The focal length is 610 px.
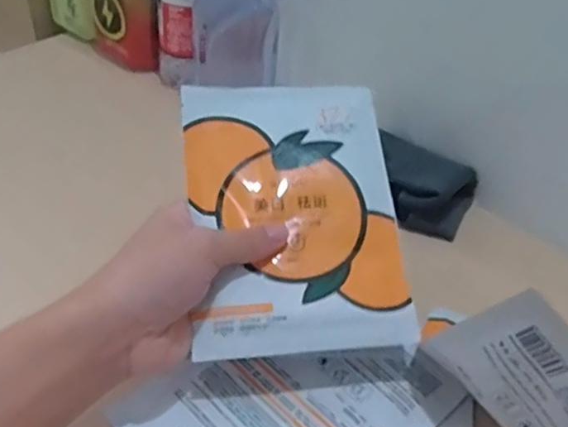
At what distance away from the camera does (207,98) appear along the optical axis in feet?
1.353

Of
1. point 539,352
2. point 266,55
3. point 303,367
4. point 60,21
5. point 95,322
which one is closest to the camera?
point 539,352

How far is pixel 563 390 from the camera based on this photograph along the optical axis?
0.901 ft

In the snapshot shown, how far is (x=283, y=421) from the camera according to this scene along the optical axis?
0.349 meters

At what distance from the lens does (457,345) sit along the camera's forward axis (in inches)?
12.33

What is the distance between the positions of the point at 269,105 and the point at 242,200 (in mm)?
75

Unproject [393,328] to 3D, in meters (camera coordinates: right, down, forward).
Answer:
(0.064, 0.067, 0.358)

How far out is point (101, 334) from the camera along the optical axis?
30.6 cm

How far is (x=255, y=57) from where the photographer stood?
1.856 feet

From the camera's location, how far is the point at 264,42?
0.559 m

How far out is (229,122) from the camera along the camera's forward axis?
40.6cm

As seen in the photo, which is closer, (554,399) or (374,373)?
(554,399)

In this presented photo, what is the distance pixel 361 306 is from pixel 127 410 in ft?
0.487

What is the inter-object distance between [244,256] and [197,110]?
117mm

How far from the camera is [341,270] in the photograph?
370 millimetres

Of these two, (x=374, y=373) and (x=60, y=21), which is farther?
(x=60, y=21)

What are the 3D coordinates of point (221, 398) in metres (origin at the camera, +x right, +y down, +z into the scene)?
(-0.037, 0.109, 0.361)

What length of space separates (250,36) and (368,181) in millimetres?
222

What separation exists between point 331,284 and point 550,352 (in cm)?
12.9

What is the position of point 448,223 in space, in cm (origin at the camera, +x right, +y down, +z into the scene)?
(13.1, 0.8, 48.8)

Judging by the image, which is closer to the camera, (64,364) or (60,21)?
(64,364)

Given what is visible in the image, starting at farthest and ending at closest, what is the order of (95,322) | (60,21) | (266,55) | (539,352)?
(60,21)
(266,55)
(95,322)
(539,352)

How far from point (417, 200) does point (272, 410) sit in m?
0.209
